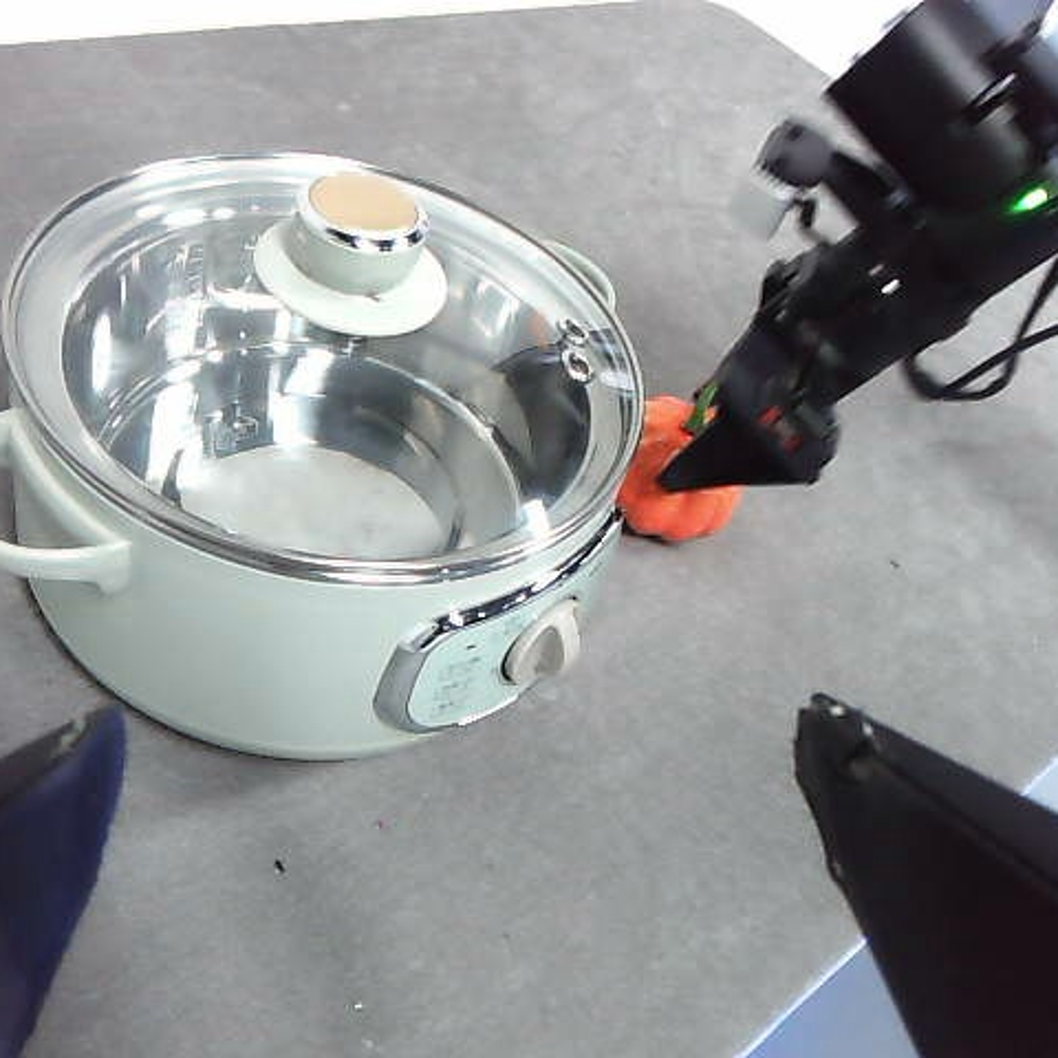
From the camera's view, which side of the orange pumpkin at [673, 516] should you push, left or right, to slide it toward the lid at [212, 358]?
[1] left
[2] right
2
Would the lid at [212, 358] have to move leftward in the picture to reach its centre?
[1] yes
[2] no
2
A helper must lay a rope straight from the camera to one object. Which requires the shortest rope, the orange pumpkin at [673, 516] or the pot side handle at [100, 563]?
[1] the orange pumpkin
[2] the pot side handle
2
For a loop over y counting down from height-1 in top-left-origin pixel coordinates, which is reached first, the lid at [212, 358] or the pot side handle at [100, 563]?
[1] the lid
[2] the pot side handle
2
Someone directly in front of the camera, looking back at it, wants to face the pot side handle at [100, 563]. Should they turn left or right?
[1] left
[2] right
2
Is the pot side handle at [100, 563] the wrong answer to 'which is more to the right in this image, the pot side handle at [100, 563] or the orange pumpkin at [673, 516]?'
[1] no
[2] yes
2
